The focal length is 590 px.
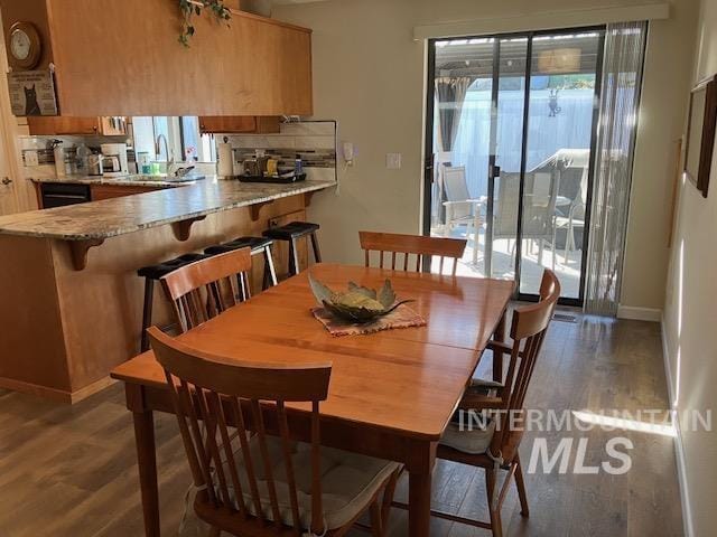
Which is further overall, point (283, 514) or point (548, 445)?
point (548, 445)

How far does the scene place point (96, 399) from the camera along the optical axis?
3.11 m

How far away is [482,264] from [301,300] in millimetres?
2975

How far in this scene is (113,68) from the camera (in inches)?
131

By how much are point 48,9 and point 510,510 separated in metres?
3.12

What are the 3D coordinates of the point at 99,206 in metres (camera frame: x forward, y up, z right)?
(3.68, 0.39, -1.63)

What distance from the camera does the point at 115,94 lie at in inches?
133

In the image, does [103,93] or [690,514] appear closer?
[690,514]

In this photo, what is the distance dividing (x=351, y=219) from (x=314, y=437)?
158 inches

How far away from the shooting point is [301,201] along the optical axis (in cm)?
527

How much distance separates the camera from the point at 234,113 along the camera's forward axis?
4441 mm

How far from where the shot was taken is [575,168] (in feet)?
14.8

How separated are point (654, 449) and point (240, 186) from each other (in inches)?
140

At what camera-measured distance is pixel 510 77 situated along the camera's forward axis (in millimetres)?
4535

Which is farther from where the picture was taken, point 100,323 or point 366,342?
point 100,323

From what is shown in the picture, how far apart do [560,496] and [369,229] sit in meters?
3.19

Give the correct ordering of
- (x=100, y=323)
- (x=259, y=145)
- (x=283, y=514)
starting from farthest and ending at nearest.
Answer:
(x=259, y=145) > (x=100, y=323) > (x=283, y=514)

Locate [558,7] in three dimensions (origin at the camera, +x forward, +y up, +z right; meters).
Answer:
(4.21, 1.88, 1.44)

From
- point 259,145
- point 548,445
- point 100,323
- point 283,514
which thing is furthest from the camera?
point 259,145

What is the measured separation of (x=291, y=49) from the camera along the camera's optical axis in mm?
4883

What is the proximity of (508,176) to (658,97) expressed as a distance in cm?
118

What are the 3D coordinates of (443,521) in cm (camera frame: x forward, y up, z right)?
(214, -93, 31)

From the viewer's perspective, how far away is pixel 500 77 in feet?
15.0
